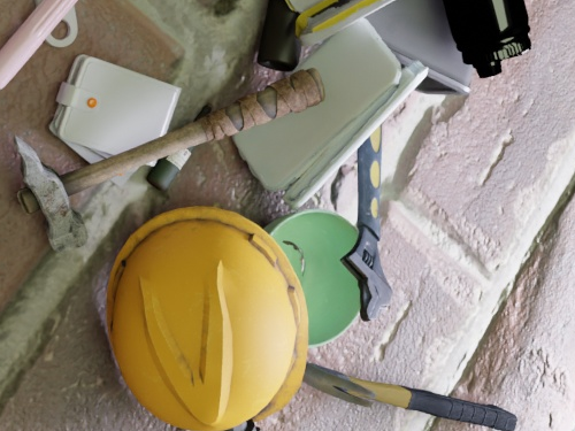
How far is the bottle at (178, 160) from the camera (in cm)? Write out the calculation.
Endpoints: (210, 104), (153, 187)
Physical size ≈ 10.6 cm
Size in pixels = sqrt((210 - 153)^2 + (187 - 104)^2) = 101 px
Focal length ≈ 1060 px
Distance = focal length * physical size / size in pixels = 1060 * 10.6 / 101 = 111.2 cm
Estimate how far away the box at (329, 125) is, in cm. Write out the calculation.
Endpoints: (386, 44), (259, 182)
Physical size ≈ 20.2 cm
Size in pixels = sqrt((386 - 259)^2 + (182 - 44)^2) = 188 px
Distance = focal length * physical size / size in pixels = 1060 * 20.2 / 188 = 113.9 cm
